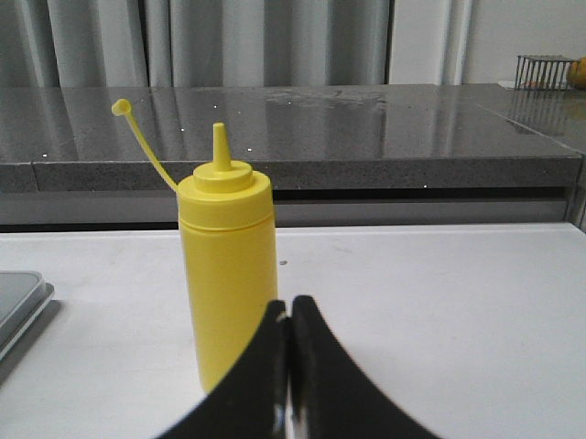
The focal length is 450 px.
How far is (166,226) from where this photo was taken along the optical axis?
0.60 m

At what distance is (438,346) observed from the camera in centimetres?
37.0

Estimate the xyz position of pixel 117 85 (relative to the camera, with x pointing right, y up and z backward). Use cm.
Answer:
(-45.6, 31.7, -114.9)

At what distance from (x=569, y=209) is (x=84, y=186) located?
60.8 cm

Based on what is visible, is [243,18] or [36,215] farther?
[243,18]

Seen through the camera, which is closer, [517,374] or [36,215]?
[517,374]

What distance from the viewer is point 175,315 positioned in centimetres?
42.0

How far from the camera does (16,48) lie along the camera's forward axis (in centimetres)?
112.3

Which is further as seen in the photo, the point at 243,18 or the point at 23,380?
the point at 243,18

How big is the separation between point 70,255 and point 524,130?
2.076 ft

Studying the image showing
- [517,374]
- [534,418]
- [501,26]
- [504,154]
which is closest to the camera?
[534,418]

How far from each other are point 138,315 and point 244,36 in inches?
35.39

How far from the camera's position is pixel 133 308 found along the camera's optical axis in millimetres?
432

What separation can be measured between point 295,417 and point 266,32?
1142 mm

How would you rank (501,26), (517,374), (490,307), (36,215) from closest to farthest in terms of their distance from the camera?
(517,374), (490,307), (36,215), (501,26)

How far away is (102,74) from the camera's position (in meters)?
1.16

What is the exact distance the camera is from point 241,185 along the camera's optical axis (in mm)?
274

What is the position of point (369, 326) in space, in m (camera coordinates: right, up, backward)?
(0.064, -0.103, -0.398)

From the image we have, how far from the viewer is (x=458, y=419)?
0.993ft

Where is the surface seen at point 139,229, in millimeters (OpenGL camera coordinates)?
(-209, -26, -599)

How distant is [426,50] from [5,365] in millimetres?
1044

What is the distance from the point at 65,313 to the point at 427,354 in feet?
1.08

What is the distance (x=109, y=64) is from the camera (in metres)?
1.13
